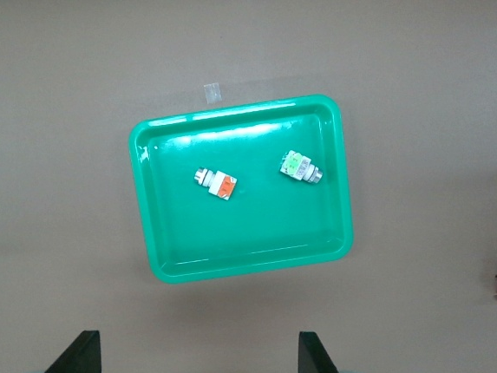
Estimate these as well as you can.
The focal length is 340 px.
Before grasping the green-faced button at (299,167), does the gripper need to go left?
No.
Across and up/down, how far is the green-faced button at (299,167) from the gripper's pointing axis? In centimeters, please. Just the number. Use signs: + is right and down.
13.3, -9.9
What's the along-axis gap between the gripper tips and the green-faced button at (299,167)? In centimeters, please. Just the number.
38.3
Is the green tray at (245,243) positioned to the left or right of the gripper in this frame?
right
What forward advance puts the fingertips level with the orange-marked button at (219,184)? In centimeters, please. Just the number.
38.4
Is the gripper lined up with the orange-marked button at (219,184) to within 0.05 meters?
No.
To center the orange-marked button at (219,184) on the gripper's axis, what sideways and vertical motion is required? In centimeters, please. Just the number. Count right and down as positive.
0.6, -7.3
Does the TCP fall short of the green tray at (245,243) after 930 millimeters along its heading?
No.
